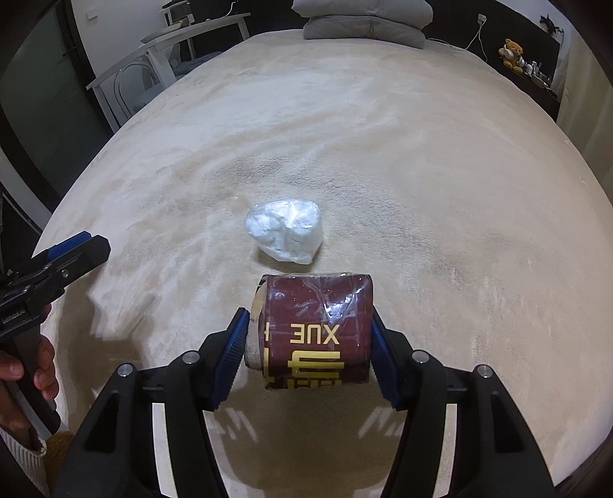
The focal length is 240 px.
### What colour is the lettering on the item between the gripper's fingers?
Gold or yellow

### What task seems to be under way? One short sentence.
A gripper is picking up or placing an item on a bed.

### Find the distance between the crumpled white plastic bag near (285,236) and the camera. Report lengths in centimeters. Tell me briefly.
Around 16.9 cm.

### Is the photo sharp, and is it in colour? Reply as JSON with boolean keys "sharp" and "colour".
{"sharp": true, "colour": true}

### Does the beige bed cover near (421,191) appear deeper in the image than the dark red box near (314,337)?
yes

